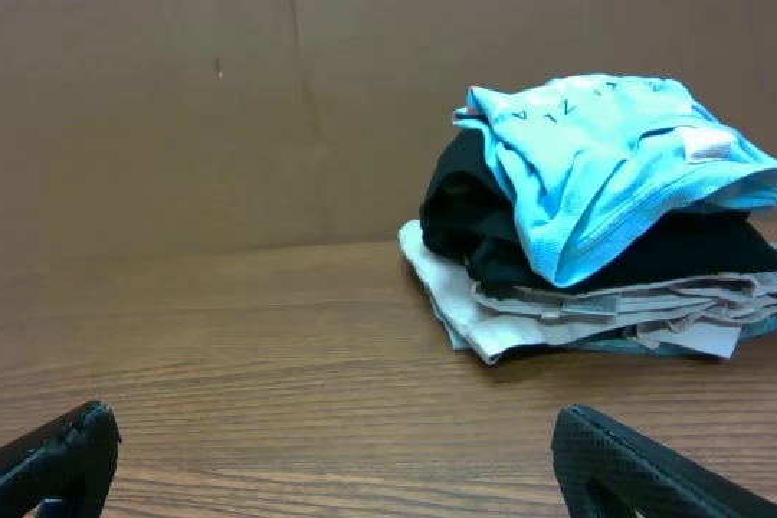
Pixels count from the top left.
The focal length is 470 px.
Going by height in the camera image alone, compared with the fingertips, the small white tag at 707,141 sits higher.
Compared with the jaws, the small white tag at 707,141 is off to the right.
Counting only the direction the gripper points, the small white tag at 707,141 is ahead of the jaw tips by 8.8 inches.
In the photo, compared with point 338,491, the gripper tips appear higher.
